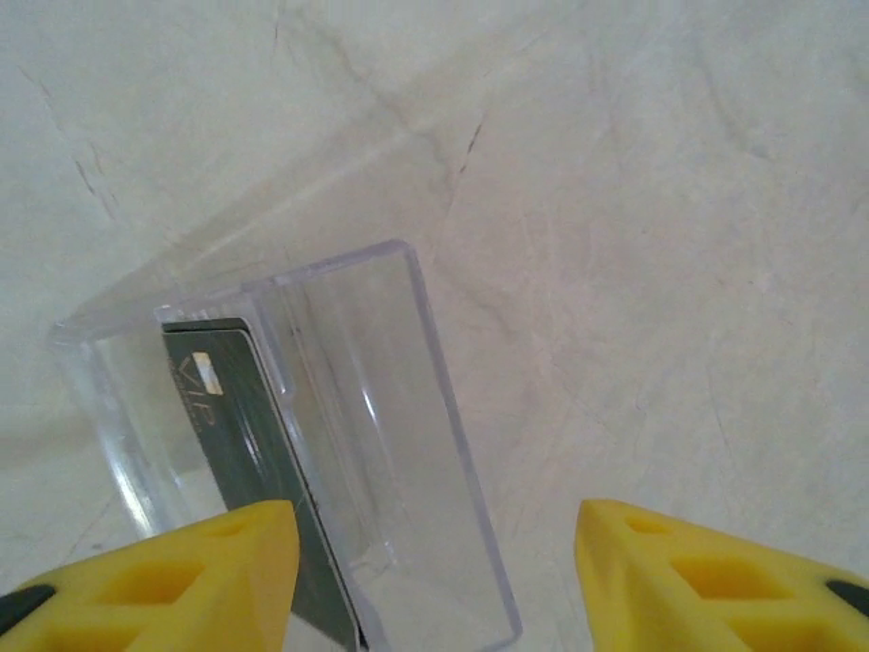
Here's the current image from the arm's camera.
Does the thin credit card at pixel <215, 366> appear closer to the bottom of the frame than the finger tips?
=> no
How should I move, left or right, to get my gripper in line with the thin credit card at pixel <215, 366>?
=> left
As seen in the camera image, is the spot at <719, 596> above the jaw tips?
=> no
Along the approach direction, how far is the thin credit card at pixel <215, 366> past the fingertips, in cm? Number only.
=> 4.0
